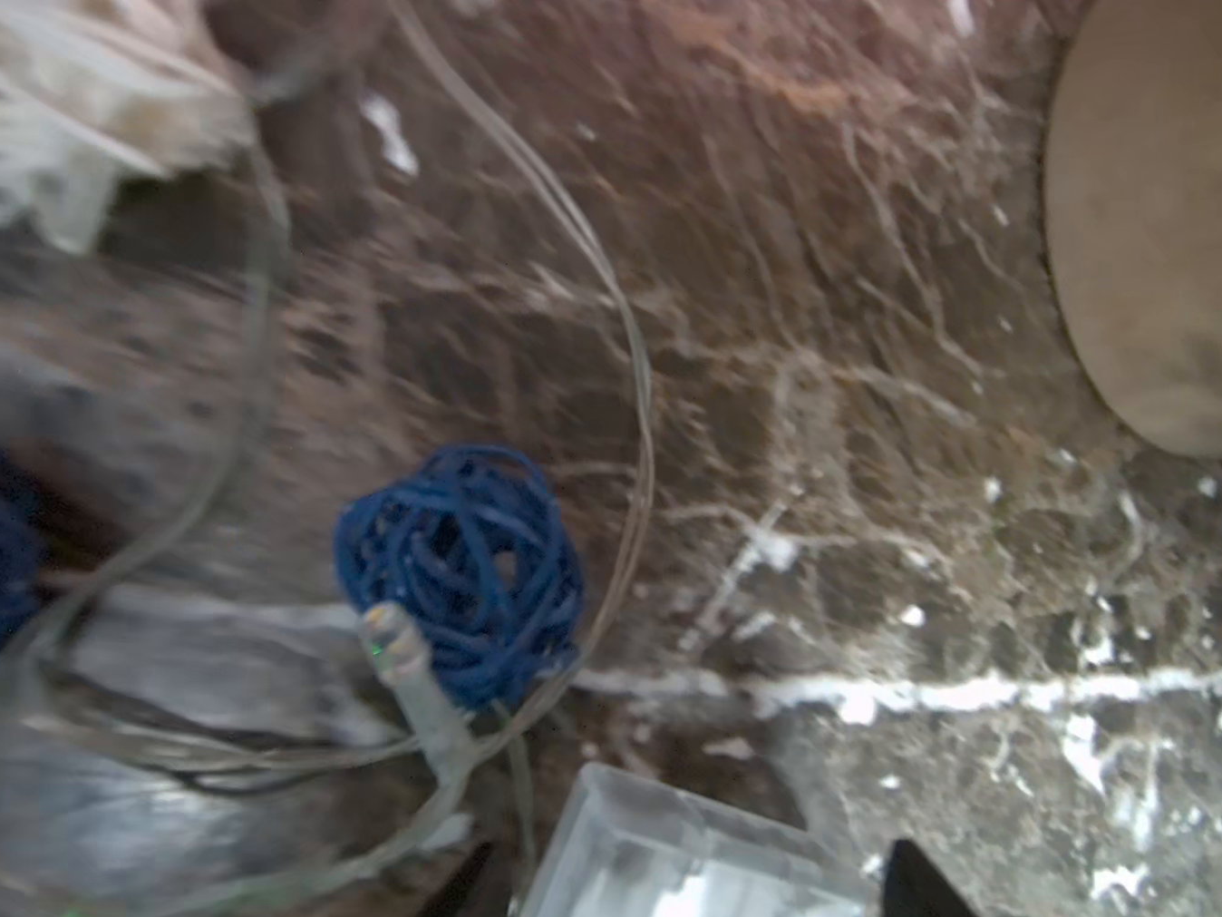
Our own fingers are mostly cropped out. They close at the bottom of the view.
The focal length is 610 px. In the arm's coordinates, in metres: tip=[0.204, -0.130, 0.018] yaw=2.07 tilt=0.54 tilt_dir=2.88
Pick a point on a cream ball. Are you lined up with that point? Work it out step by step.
Cream ball: at (14, 83)
Going straight down, the gripper lands at: (665, 832)
Offset right in the image ≈ -0.074 m
Offset up in the image ≈ 0.098 m
Image right, in the arm's axes = (cos(yaw), sin(yaw)) = (cos(2.07), sin(2.07)) = (-0.479, 0.878)
Image up, in the arm's axes = (-sin(yaw), cos(yaw)) = (-0.878, -0.479)
Move = offset right × image right + offset up × image up = -0.074 × (-0.479, 0.878) + 0.098 × (-0.878, -0.479) = (-0.051, -0.112) m
Target = tip + move = (0.204, -0.130) + (-0.051, -0.112) = (0.153, -0.242) m
Length of the move = √((-0.051)² + (-0.112)²) = 0.123 m
Lined up (within 0.02 m)? 0.123 ≥ 0.02, so no
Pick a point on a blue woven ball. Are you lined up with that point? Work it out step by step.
Blue woven ball: at (461, 577)
Going straight down, the gripper lands at: (665, 832)
Offset right in the image ≈ -0.032 m
Offset up in the image ≈ 0.045 m
Image right, in the arm's axes = (cos(yaw), sin(yaw)) = (cos(2.07), sin(2.07)) = (-0.479, 0.878)
Image up, in the arm's axes = (-sin(yaw), cos(yaw)) = (-0.878, -0.479)
Move = offset right × image right + offset up × image up = -0.032 × (-0.479, 0.878) + 0.045 × (-0.878, -0.479) = (-0.024, -0.050) m
Target = tip + move = (0.204, -0.130) + (-0.024, -0.050) = (0.180, -0.180) m
Length of the move = √((-0.024)² + (-0.050)²) = 0.055 m
Lined up (within 0.02 m)? 0.055 ≥ 0.02, so no
